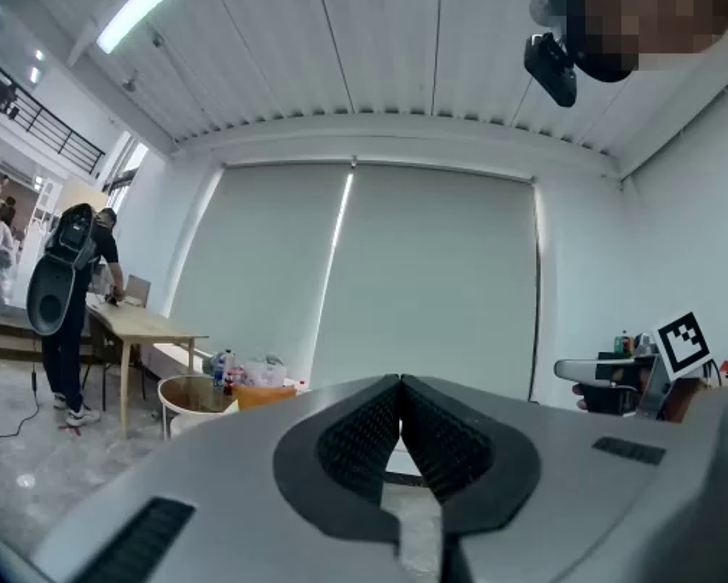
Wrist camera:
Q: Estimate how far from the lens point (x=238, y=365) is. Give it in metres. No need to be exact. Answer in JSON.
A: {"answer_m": 1.69}
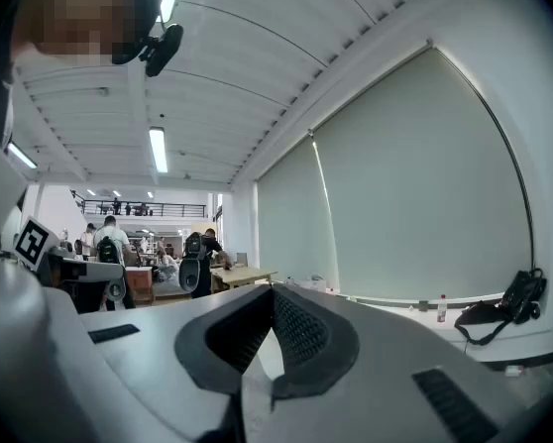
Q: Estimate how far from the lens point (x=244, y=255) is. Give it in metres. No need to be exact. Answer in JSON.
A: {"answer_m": 3.23}
